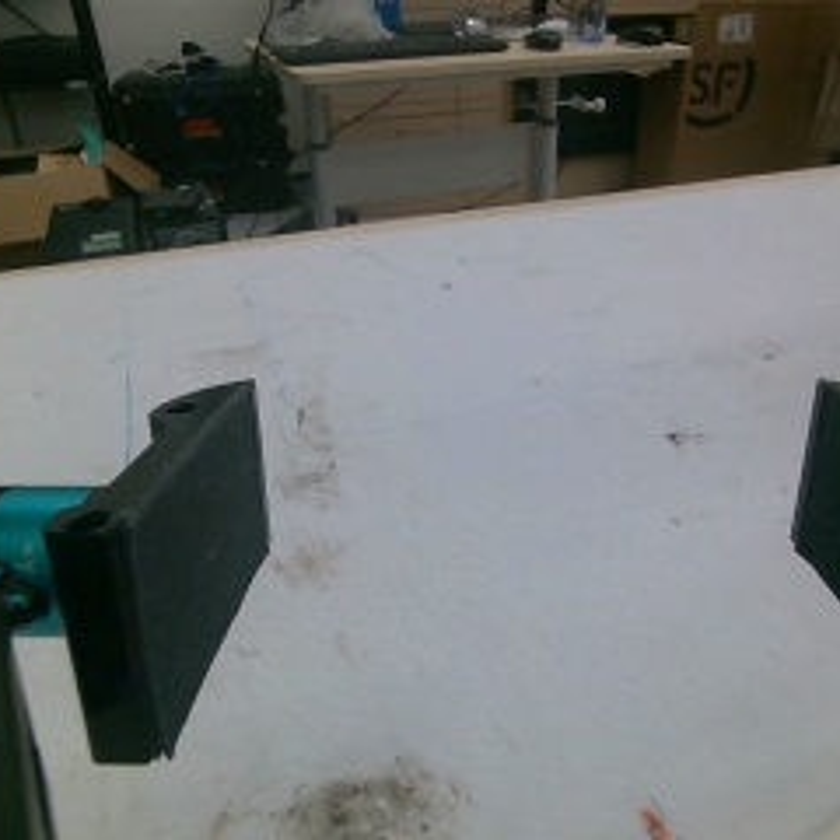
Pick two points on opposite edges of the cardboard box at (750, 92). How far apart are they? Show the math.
Physical size ≈ 60.8 cm
Edges: (645, 92), (820, 92)
Size in pixels = 820 − 645 = 175 px
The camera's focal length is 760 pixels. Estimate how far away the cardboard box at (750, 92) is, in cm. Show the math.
Depth = focal length × physical size ÷ size in pixels = 760 × 60.8 ÷ 175 = 264.0 cm
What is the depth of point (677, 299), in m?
0.353
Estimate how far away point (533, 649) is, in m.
0.180
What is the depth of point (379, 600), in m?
0.194
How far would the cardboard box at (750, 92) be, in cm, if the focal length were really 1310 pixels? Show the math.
Depth = focal length × physical size ÷ size in pixels = 1310 × 60.8 ÷ 175 = 455.1 cm
